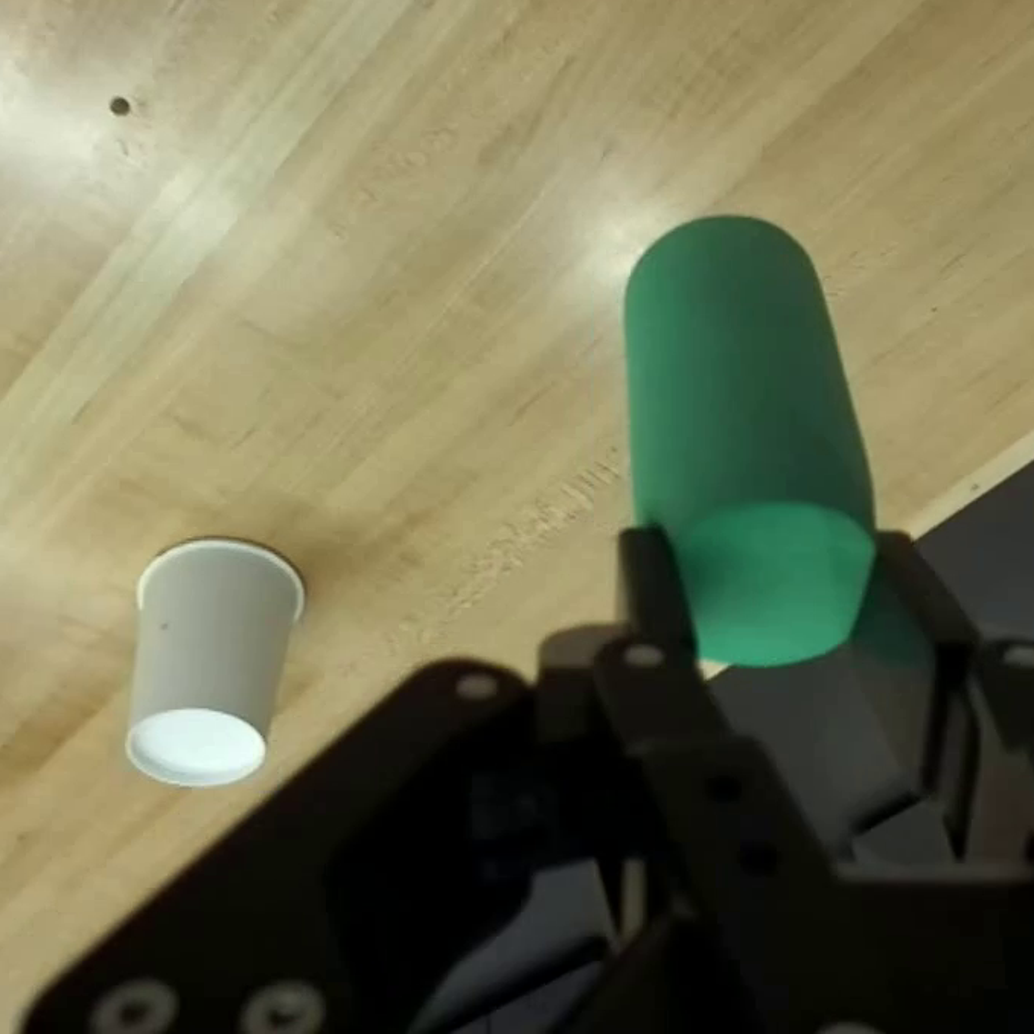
Query: How wide is the upside-down white cup seen at x=210, y=663 where the fingers would close on it? [cm] Reply in plain English.
Result: The physical width of the upside-down white cup seen at x=210, y=663 comes out to 6.5 cm.
Query: Out of the green cylinder block seen at x=745, y=379 and the upside-down white cup seen at x=210, y=663, which one is the farther away? Reply in plain English.
Result: Depth comparison of the green cylinder block seen at x=745, y=379 and the upside-down white cup seen at x=210, y=663: the farther is the upside-down white cup.
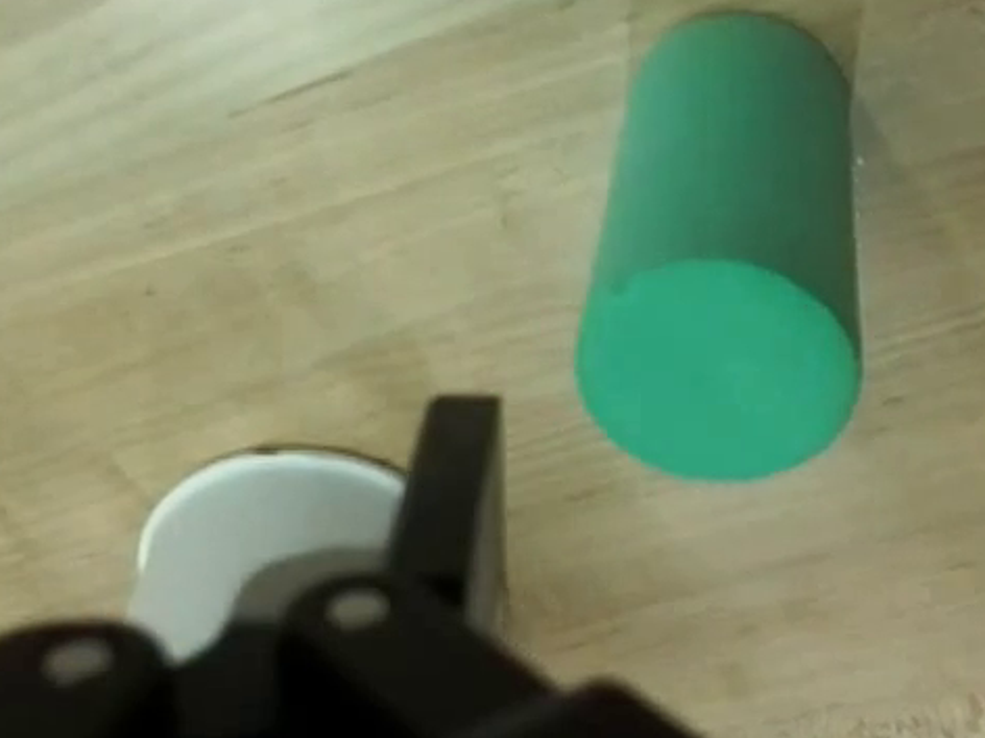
Query: How wide is the green cylinder seen at x=725, y=269 where the fingers would close on it? [cm] Reply in plain English.
Result: The physical width of the green cylinder seen at x=725, y=269 comes out to 3.6 cm.
